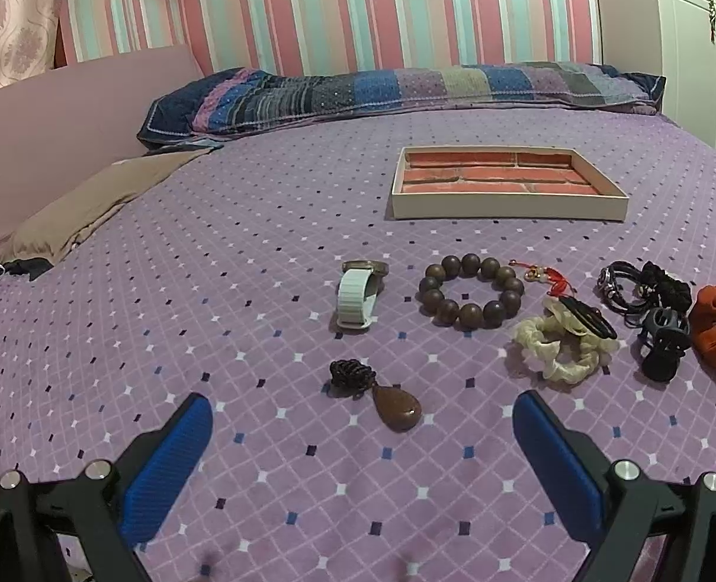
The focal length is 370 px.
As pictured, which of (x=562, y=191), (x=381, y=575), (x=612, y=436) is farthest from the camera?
(x=562, y=191)

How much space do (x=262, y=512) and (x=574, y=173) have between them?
66.8 cm

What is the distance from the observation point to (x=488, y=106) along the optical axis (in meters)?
1.10

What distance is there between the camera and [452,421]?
223 millimetres

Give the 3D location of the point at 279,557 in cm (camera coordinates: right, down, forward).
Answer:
(-4.6, 15.7, 16.9)

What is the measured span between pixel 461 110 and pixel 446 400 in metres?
1.15

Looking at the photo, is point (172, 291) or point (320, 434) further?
point (172, 291)

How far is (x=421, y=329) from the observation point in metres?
0.29

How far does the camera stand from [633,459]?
16.7 cm

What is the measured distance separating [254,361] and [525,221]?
357 millimetres

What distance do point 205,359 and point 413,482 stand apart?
0.665ft

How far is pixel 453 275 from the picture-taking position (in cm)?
34.8

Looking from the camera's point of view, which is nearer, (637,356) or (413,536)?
(413,536)

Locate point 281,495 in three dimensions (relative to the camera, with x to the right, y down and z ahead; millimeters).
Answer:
(-49, 130, 202)

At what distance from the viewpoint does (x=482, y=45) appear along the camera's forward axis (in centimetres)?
148.4

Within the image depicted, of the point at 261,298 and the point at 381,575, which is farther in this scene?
the point at 261,298

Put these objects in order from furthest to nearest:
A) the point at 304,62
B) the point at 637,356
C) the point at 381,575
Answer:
1. the point at 304,62
2. the point at 637,356
3. the point at 381,575

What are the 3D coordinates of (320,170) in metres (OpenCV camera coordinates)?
(-0.078, -0.247, 0.720)

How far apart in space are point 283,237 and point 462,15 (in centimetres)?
173.5

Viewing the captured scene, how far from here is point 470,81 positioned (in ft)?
3.64

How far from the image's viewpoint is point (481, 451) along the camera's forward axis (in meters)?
0.20

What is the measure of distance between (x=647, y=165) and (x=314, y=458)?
0.81 meters

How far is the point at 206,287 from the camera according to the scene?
15.44 inches
